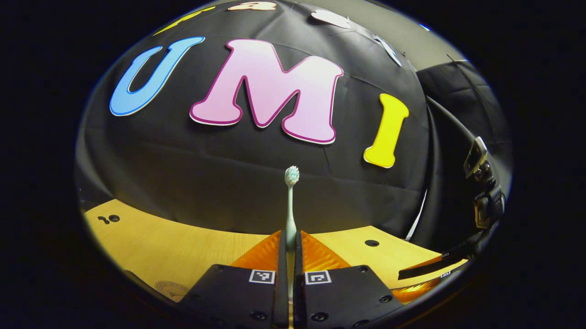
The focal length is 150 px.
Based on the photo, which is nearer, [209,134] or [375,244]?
[209,134]

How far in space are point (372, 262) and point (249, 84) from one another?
55.5cm

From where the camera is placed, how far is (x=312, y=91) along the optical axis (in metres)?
0.320

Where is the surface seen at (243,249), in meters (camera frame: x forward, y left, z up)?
(0.302, 0.123, -0.231)

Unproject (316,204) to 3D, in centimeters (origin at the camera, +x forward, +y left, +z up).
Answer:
(39.0, -6.5, -11.3)

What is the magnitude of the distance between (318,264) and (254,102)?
0.334 m

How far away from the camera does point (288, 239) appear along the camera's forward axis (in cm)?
12.1

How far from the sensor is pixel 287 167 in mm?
348

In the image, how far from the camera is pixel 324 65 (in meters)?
0.320

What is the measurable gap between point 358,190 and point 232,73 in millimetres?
508

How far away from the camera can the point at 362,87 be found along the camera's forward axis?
369 mm

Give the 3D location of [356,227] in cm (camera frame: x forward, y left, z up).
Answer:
(46.8, -23.9, -24.9)

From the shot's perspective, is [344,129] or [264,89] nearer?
[264,89]

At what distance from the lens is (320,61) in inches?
12.37

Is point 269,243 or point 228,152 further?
point 228,152

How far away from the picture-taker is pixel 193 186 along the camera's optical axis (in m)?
0.302

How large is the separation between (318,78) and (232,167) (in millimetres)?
342

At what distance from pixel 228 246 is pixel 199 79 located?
47.4 cm

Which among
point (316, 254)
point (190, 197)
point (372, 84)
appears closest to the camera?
point (316, 254)

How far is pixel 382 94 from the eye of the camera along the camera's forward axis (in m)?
0.399

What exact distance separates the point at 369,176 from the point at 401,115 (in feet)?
1.092

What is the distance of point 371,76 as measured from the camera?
380 mm

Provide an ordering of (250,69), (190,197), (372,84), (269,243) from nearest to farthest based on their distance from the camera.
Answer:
(269,243)
(250,69)
(190,197)
(372,84)
